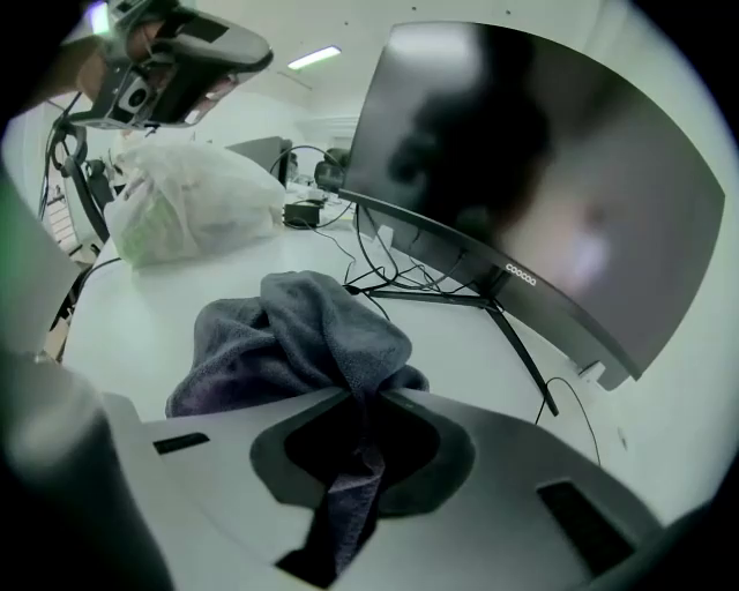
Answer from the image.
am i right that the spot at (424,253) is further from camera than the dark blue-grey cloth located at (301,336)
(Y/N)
Y
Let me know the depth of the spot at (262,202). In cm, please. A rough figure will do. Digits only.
26
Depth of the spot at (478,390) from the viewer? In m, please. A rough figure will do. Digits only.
0.16
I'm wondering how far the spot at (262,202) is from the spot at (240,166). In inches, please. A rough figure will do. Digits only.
3
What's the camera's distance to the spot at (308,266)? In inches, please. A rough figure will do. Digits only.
11
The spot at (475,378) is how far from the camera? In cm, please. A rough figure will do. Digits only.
17
